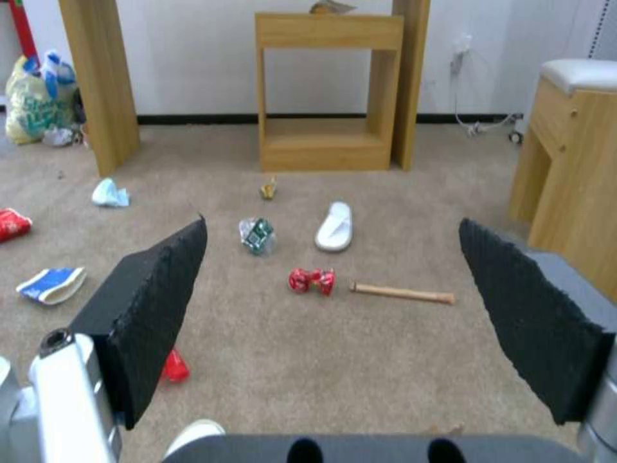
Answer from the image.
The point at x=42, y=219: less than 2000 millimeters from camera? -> yes
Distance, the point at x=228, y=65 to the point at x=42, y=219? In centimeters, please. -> 112.5 centimeters
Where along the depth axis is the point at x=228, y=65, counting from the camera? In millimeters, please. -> 1813 millimeters
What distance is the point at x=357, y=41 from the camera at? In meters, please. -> 1.218 meters
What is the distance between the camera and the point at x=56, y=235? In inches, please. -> 38.8 inches
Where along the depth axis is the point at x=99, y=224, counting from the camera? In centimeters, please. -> 103.6 centimeters
